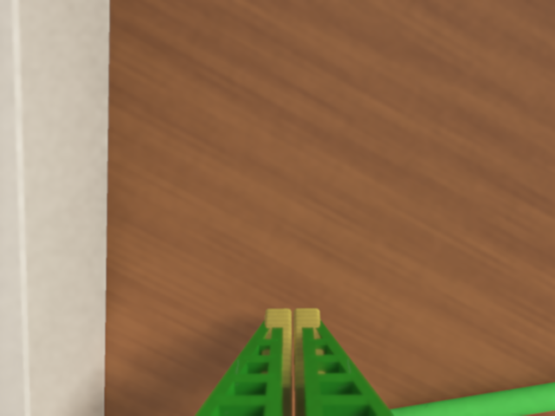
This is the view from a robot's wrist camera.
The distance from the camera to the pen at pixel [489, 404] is 7.0 inches.
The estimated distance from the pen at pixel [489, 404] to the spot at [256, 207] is 3.8 inches.
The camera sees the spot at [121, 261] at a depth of 6.8 inches.
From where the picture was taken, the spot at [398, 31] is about 6.0 inches away.
